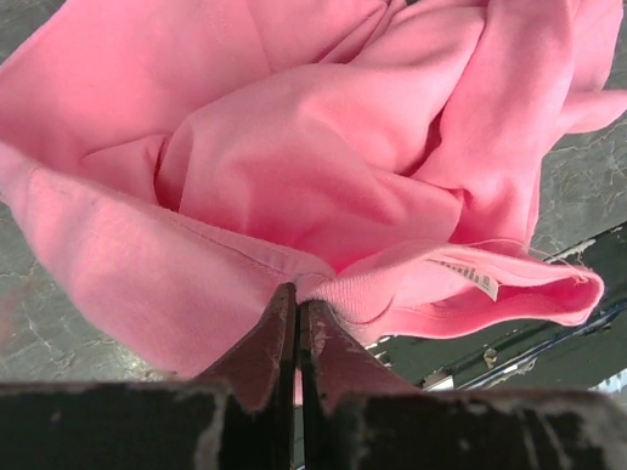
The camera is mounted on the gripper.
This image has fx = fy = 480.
Give the 3D distance separating pixel 197,210 and pixel 314,123. Measure in inches. Answer in JSON.
Answer:
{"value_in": 2.4}
Between pixel 543,424 and pixel 305,197, how far is it, in inches? Answer in JSON.
Answer:
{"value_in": 6.6}
Estimate how far from the lens pixel 50,80 is. Measure in inches. Answer in JSON.
Answer:
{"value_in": 8.1}
Pixel 50,80 from pixel 97,176, distance, in inches? Answer in JSON.
Answer:
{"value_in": 1.8}
Which is farther away in this picture, pixel 500,328 or pixel 197,210? Answer in JSON.
Answer:
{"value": "pixel 500,328"}
Quick one: depth of pixel 543,424, in inches? Answer in JSON.
Answer:
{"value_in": 1.3}
